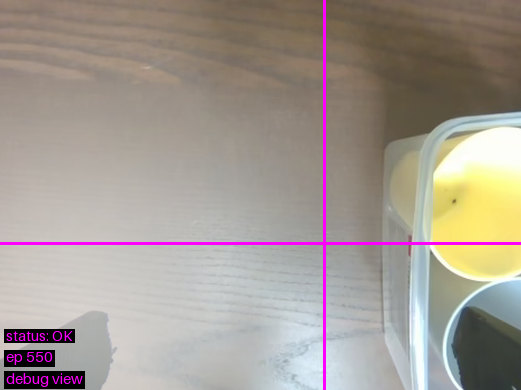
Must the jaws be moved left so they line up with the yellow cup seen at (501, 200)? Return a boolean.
False

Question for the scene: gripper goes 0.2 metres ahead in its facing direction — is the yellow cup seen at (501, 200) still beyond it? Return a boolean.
False

